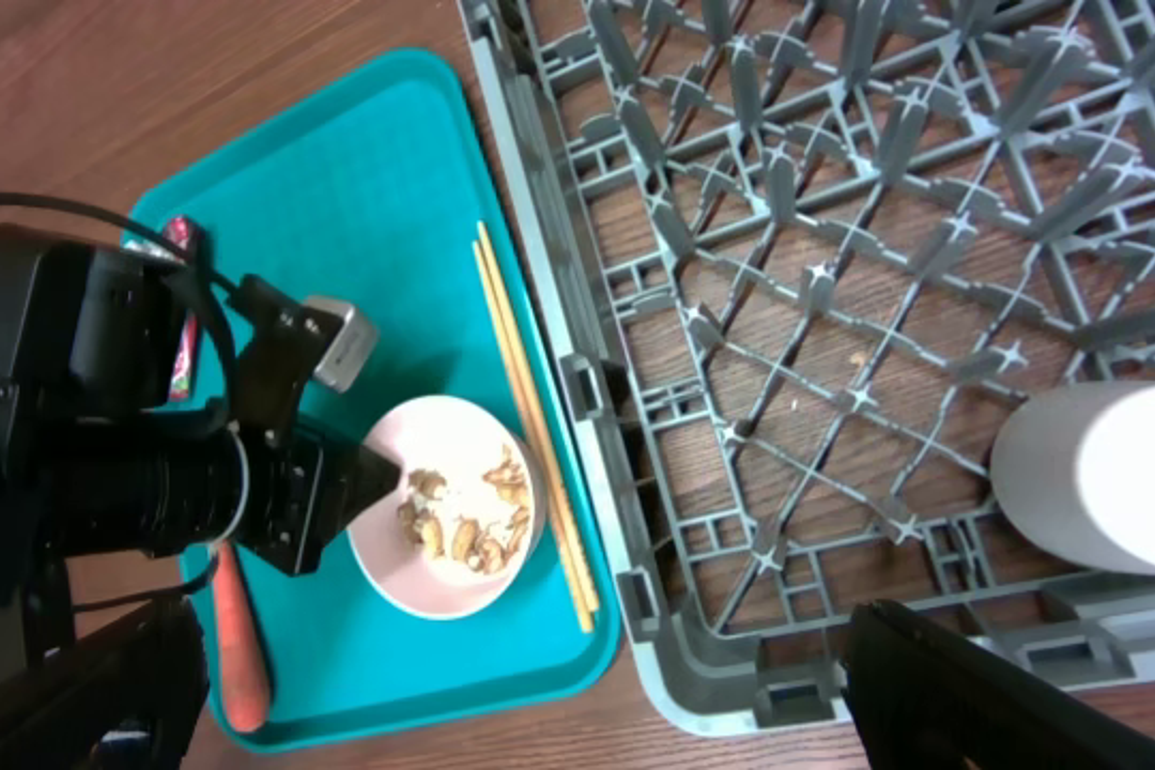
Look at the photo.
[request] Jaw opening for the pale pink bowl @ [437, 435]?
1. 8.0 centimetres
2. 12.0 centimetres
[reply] 2
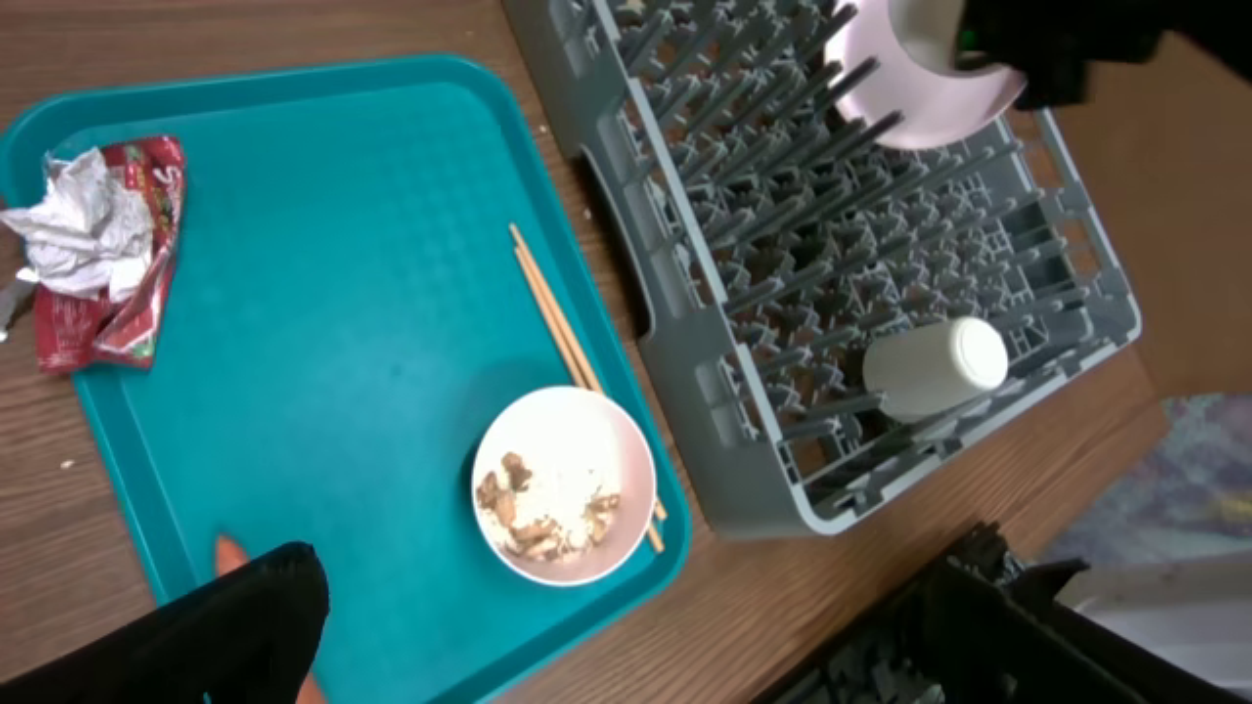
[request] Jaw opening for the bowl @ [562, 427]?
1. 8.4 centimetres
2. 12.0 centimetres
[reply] 2
